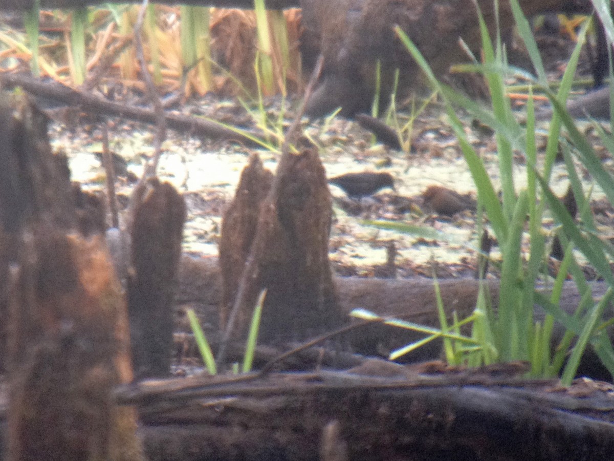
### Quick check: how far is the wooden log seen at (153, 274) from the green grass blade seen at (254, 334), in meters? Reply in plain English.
Going straight from the wooden log seen at (153, 274) to the green grass blade seen at (254, 334) covers 0.329 meters.

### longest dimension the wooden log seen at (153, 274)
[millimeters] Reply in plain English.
Along its longest axis, the wooden log seen at (153, 274) measures 529 millimeters.

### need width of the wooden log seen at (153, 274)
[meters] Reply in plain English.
The breadth of the wooden log seen at (153, 274) is about 0.124 meters.

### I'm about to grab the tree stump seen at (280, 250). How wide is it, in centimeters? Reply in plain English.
Measured across, the tree stump seen at (280, 250) comes to 31.6 centimeters.

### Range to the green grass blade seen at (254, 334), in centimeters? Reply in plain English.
The estimated depth of the green grass blade seen at (254, 334) from the camera is 274.5 centimeters.

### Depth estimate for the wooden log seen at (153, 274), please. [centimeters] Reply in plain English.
The depth of the wooden log seen at (153, 274) is 285.3 centimeters.

